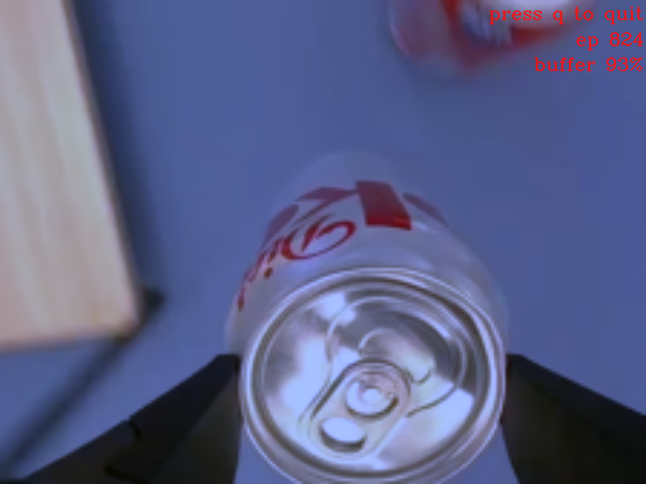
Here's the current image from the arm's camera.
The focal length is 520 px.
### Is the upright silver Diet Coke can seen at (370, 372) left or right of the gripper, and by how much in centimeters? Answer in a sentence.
Measured left/right from the fingertips, the upright silver Diet Coke can seen at (370, 372) sits 0.1 centimeters to the left.

